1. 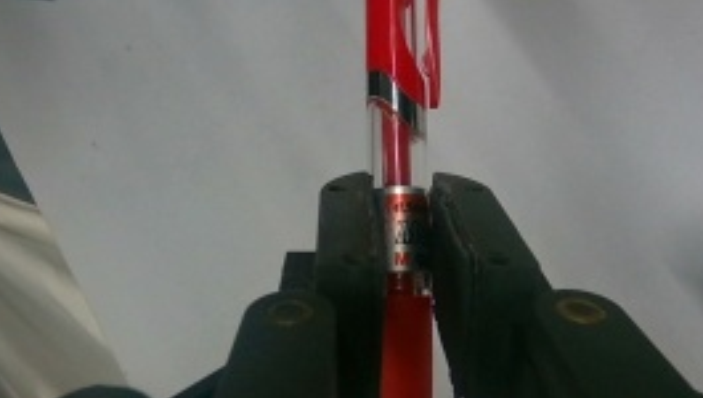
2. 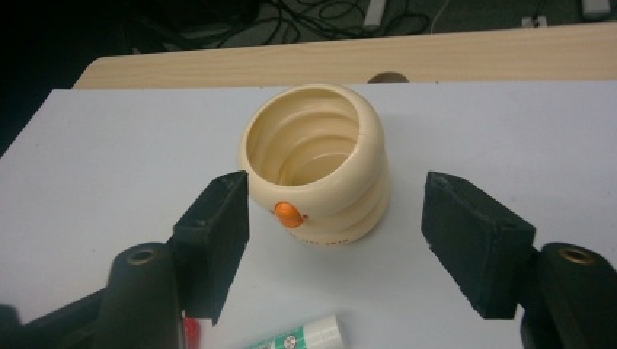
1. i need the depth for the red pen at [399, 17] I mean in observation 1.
approx. 9.0 cm
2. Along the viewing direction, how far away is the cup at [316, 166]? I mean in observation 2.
approx. 29.7 cm
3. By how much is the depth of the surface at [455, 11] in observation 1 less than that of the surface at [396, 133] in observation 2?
10.9 cm
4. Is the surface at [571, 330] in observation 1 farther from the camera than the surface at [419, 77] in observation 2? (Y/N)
N
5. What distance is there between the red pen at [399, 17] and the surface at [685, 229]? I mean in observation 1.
approx. 12.7 cm
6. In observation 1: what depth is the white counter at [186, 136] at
approx. 22.0 cm
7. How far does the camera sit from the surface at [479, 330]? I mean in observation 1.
approx. 7.3 cm
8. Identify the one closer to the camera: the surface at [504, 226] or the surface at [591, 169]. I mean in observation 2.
the surface at [504, 226]
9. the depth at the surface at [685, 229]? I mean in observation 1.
approx. 17.1 cm
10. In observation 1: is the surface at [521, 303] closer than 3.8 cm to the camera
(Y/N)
N
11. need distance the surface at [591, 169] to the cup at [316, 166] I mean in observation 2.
approx. 21.5 cm
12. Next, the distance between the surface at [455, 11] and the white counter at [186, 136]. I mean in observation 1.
approx. 10.9 cm
